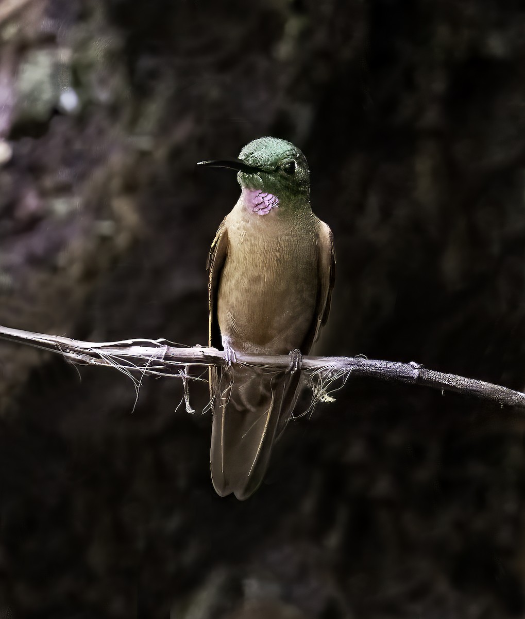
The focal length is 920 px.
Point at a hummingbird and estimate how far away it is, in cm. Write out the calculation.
Position in the image: (264, 306)
Endpoints: (241, 499), (284, 140)
Apparent size = sqrt((284 - 241)**2 + (499 - 140)**2) = 362 px
Actual size ~ 10.6 cm
Distance from the camera = focal length * actual size / apparent size = 920 * 10.6 / 362 = 26.9 cm
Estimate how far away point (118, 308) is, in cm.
28.0
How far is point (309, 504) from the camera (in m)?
0.281
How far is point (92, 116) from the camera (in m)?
0.272
